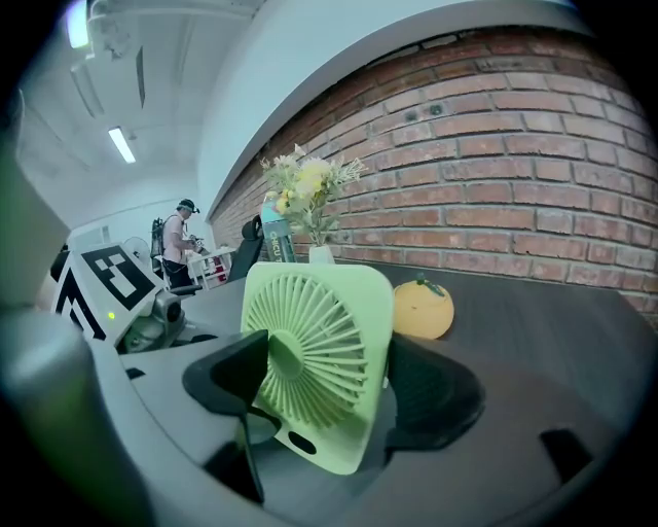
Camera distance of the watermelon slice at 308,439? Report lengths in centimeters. There isn't a watermelon slice in this view.
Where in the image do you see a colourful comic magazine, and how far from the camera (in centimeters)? This photo doesn't show any colourful comic magazine.
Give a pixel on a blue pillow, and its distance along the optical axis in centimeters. I can't find the blue pillow in this picture.
